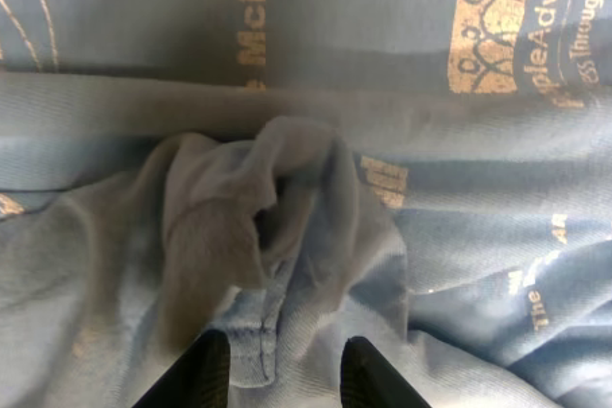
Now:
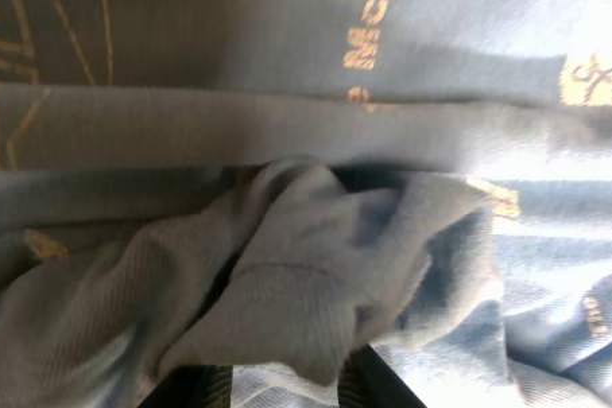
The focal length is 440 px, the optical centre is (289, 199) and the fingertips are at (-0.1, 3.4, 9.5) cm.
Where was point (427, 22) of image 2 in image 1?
[306, 25]
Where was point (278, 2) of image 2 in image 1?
[174, 13]
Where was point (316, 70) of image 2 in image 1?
[215, 66]
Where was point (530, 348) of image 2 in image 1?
[475, 341]
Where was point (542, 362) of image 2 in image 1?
[484, 354]
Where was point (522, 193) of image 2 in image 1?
[411, 170]
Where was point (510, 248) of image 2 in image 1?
[422, 229]
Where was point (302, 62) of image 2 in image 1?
[202, 60]
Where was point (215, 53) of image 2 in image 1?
[131, 54]
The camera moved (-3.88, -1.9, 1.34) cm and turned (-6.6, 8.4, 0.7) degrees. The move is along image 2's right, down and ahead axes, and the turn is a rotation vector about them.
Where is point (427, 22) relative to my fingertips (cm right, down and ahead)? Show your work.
Match in image 1: (306, 25)
Lens distortion: small
Corrected for the turn = (306, 25) rotated by (6.6, -8.4, -0.7) degrees = (238, -38)
Parallax in x = 238 - 427 = -189 px
Pixels from centre = 238 - 289 = -51 px
Depth = (focal length · move right - pixels from centre · move ahead) / parallax = (440 · (-3.88) - (-51) · 1.34) / (-189) = (-1707.2 - (-68.34)) / (-189) = -1638.86 / (-189) = 8.7 cm
Right of the camera = (x - centre x) · depth / focal length = (427 - 289) · 8.7 / 440 = 2.7 cm
Down from the camera = (y - centre y) · depth / focal length = (22 - 199) · 8.7 / 440 = -3.5 cm
Offset = (right, down, depth) - fingertips = (2.7, -3.5, 8.7) - (-0.1, 3.4, 9.5) = (2.8, -6.9, -0.8) cm
Between the fingers? no
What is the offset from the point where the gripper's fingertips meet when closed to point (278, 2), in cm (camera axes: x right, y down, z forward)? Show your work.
Match in image 1: (174, 13)
Lens distortion: small
Corrected for the turn = (174, 13) rotated by (6.6, -8.4, -0.7) degrees = (89, -60)
Parallax in x = 89 - 278 = -189 px
Pixels from centre = 89 - 289 = -200 px
Depth = (focal length · move right - pixels from centre · move ahead) / parallax = (440 · (-3.88) - (-200) · 1.34) / (-189) = (-1707.2 - (-268)) / (-189) = -1439.2 / (-189) = 7.6 cm
Right of the camera = (x - centre x) · depth / focal length = (278 - 289) · 7.6 / 440 = -0.2 cm
Down from the camera = (y - centre y) · depth / focal length = (2 - 199) · 7.6 / 440 = -3.4 cm
Offset = (right, down, depth) - fingertips = (-0.2, -3.4, 7.6) - (-0.1, 3.4, 9.5) = (-0.1, -6.8, -1.9) cm
Between the fingers? no
